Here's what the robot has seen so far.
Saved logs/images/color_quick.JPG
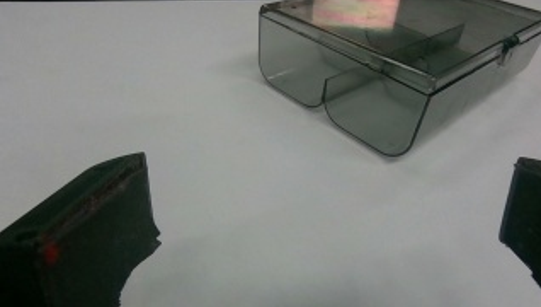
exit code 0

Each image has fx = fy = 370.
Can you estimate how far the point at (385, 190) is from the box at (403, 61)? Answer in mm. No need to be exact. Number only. 63
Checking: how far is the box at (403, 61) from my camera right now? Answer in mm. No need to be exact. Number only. 175
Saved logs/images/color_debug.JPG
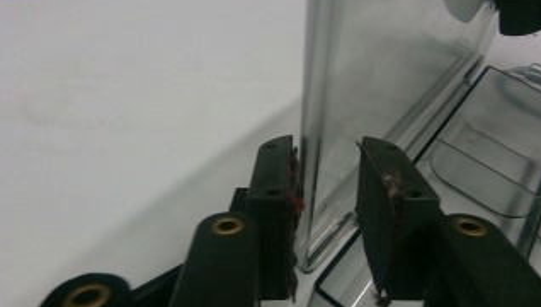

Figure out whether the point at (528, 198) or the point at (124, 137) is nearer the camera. point at (528, 198)
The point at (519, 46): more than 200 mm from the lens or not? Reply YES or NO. YES
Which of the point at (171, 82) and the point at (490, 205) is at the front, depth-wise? point at (490, 205)
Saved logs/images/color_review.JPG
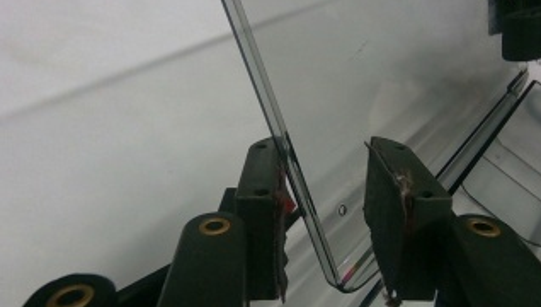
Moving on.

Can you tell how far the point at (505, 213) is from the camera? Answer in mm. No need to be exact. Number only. 189
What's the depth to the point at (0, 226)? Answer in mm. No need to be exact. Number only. 136
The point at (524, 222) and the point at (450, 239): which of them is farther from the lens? point at (524, 222)
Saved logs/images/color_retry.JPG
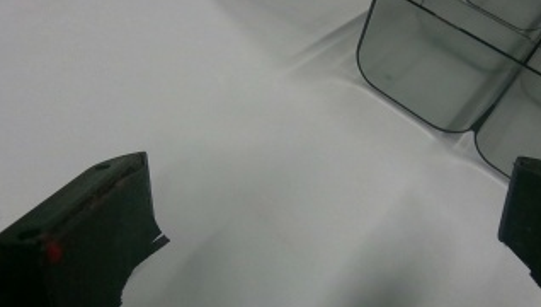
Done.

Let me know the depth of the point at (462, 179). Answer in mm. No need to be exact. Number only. 143
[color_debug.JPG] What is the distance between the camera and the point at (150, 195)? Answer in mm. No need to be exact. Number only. 190
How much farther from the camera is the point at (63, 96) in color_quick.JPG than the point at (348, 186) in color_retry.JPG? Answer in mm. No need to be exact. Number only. 96
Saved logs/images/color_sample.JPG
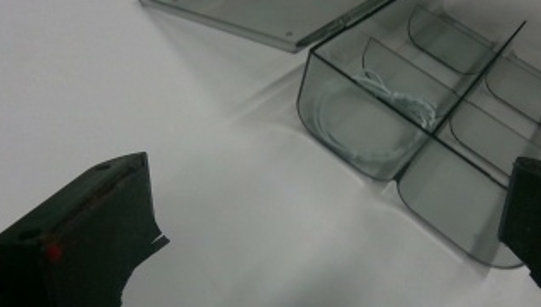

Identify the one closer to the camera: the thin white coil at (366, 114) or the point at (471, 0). thin white coil at (366, 114)
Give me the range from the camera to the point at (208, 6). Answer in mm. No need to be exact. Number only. 241
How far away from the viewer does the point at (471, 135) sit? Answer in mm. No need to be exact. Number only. 203
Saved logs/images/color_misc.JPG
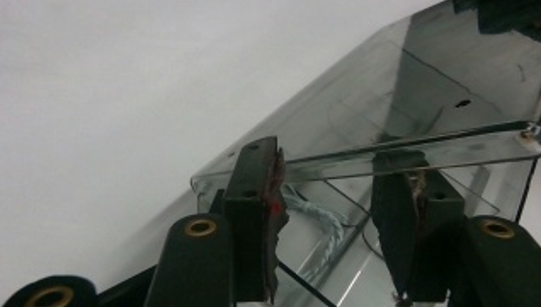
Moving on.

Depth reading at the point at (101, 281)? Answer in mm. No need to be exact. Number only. 168
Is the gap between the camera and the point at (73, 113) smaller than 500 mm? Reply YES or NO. YES
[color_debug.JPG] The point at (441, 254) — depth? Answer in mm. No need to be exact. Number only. 61
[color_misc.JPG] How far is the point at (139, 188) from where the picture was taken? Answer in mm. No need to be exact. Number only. 200
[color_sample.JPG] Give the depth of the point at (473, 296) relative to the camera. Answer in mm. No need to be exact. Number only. 148
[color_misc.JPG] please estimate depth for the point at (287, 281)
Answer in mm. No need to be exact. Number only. 181
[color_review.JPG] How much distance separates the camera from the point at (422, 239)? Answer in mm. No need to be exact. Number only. 69
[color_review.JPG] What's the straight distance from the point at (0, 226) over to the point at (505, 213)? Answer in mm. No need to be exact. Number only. 228
